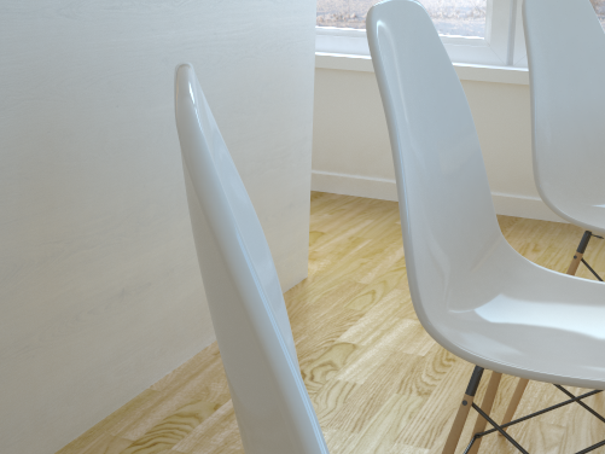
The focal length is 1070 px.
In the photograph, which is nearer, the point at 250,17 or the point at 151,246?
the point at 151,246

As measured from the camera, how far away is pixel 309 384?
2.42 meters

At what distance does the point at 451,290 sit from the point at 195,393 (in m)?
0.99

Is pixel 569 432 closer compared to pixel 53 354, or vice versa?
pixel 53 354

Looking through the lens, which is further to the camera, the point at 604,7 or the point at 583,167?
the point at 604,7

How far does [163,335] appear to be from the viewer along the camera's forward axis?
2.41 m

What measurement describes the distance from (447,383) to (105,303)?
798 millimetres

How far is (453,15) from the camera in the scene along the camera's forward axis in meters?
3.94

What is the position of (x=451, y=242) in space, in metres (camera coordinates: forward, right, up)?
(1.56, 0.22, -0.02)

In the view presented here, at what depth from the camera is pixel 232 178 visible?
0.75 metres

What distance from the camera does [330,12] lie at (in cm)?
414

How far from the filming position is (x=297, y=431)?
49 cm

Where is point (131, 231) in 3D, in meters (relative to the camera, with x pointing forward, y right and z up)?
(2.22, -0.35, -0.01)

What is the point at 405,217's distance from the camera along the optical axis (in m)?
1.33

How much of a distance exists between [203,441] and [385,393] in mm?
453

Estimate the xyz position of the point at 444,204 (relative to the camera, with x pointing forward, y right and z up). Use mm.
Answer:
(1567, 209, 33)

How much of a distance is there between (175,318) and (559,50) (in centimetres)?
104

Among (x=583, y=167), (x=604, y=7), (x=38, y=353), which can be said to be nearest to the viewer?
(x=38, y=353)

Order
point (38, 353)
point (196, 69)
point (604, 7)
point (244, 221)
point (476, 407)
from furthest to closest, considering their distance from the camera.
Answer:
point (604, 7)
point (196, 69)
point (38, 353)
point (476, 407)
point (244, 221)

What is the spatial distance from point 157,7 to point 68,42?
0.31 meters

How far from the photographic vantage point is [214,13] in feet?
7.94

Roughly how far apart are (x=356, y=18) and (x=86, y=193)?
226cm

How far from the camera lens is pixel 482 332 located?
1.46 m
